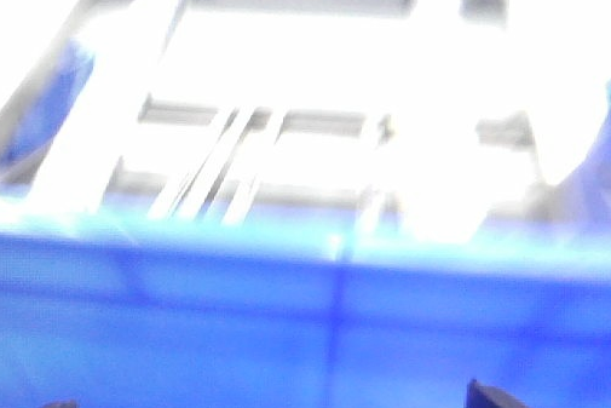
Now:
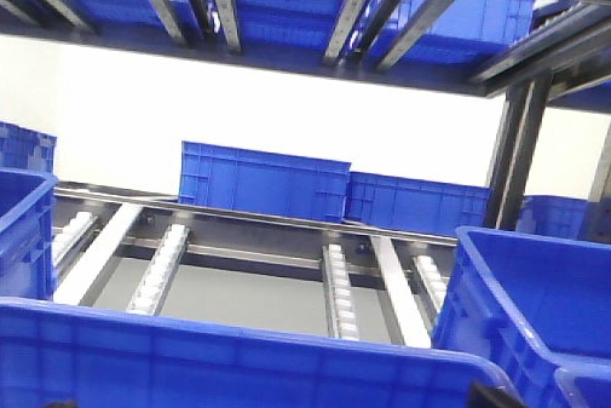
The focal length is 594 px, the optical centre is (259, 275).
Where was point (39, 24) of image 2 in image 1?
out of view
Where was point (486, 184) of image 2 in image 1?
out of view
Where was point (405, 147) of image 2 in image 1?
out of view
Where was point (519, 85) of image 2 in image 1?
out of view
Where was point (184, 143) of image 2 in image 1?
out of view
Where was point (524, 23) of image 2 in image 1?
out of view
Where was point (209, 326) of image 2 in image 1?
[86, 223]
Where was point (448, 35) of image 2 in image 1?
out of view
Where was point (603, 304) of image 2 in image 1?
out of view
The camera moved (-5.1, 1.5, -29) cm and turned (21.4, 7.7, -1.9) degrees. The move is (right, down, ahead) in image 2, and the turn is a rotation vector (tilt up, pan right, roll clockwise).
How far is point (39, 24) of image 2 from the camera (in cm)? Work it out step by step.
Match in image 1: out of view, so can't triangulate
Depth by eye ≈ 195.0 cm
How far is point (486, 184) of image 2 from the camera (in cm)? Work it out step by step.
Match in image 1: out of view, so can't triangulate
Depth by eye ≈ 193.8 cm
